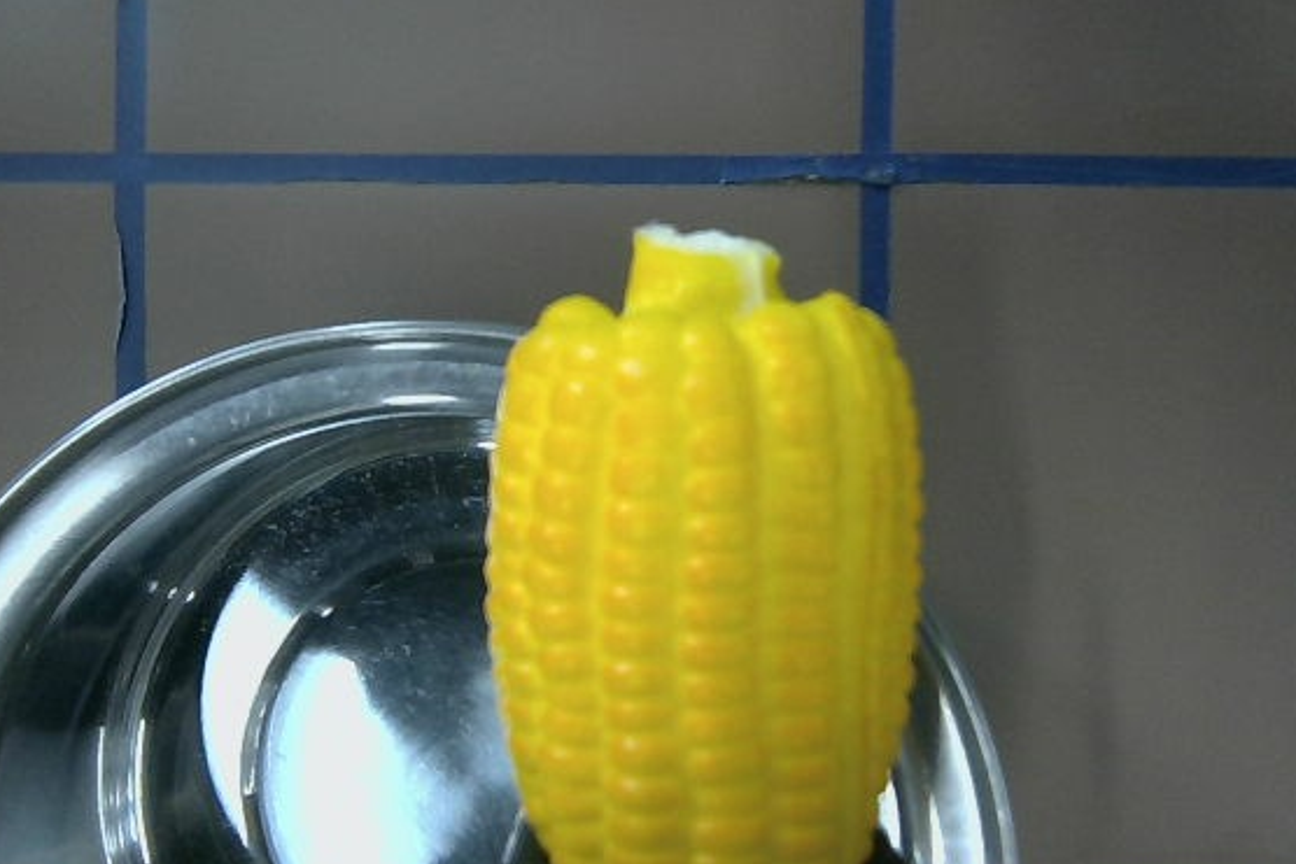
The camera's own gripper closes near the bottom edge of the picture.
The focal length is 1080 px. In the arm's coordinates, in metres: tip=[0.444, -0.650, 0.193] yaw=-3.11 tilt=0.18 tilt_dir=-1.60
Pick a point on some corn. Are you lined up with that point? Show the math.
Corn: pixel (705, 564)
Where the gripper would land: (689, 830)
Error right in the picture ≈ 0.000 m
Error up in the picture ≈ 0.041 m
Picture right, in the arm's axes = (cos(yaw), sin(yaw)) = (cos(-3.11), sin(-3.11)) = (-1.000, -0.032)
Picture up, in the arm's axes = (-sin(yaw), cos(yaw)) = (0.032, -1.000)
Move = error right × picture right + error up × picture up = 0.000 × (-1.000, -0.032) + 0.041 × (0.032, -1.000) = (0.001, -0.041) m
Target = tip + move = (0.444, -0.650) + (0.001, -0.041) = (0.445, -0.691) m
Length of the move = √(0.001² + (-0.041)²) = 0.041 m
Lined up (within 0.02 m)? 0.041 ≥ 0.02, so no
